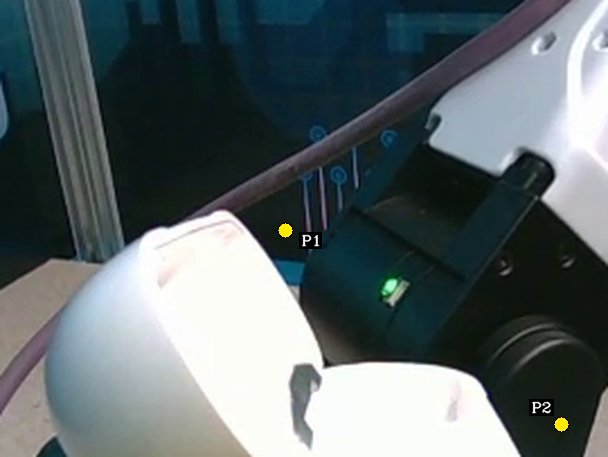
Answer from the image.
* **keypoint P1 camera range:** 908 mm
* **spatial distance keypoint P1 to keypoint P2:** 720 mm
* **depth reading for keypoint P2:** 194 mm
